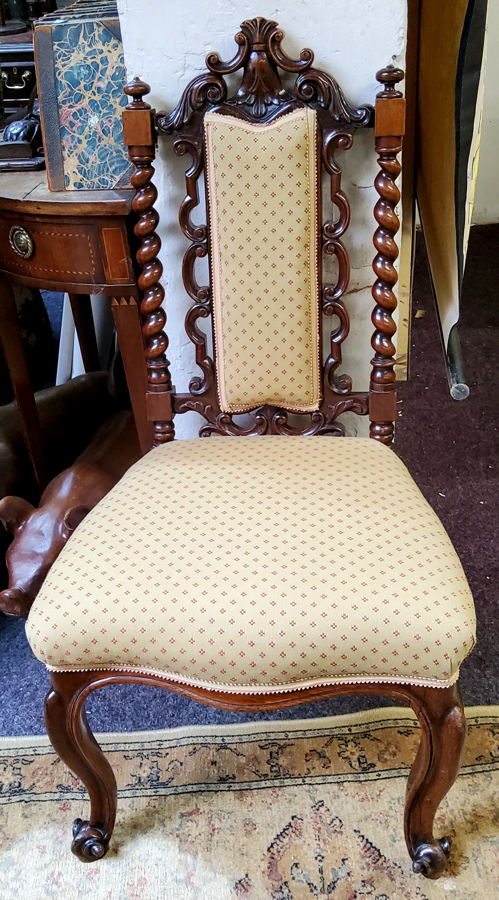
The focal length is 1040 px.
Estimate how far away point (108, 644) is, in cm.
116.6
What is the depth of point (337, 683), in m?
1.183
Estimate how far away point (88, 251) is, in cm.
148.0
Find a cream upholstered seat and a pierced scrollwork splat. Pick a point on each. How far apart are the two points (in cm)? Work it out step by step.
Cream upholstered seat: at (261, 570), depth ~ 117.6 cm
Pierced scrollwork splat: at (333, 136), depth ~ 136.0 cm
Difference across the image ~ 55.3 cm
Depth difference = 136.0 - 117.6 = 18.4 cm
Total distance = sqrt(difference across the image**2 + depth difference**2) = sqrt(55.3**2 + 18.4**2) = 58.3 cm
